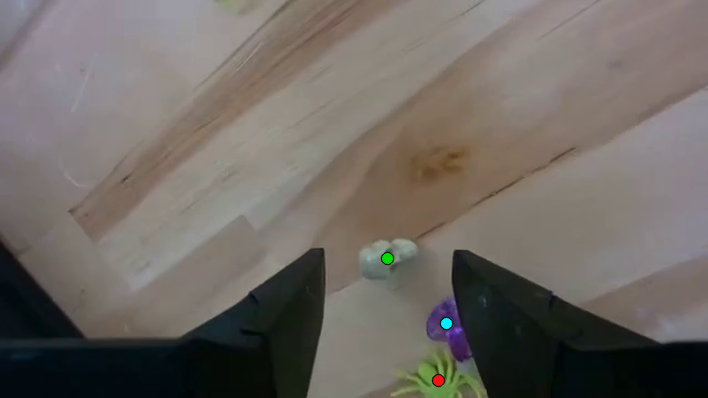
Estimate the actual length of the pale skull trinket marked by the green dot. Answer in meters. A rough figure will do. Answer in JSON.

{"result_m": 0.02}

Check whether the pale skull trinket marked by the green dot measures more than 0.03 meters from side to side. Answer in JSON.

{"result": false}

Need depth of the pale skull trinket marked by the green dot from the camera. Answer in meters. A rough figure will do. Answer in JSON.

{"result_m": 0.12}

